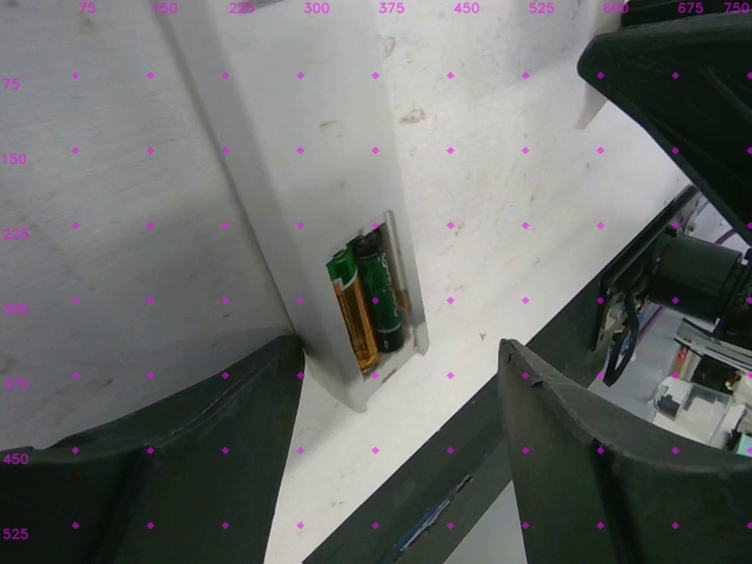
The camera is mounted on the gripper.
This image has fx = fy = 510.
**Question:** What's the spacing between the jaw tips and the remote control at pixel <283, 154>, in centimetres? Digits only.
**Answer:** 6.9

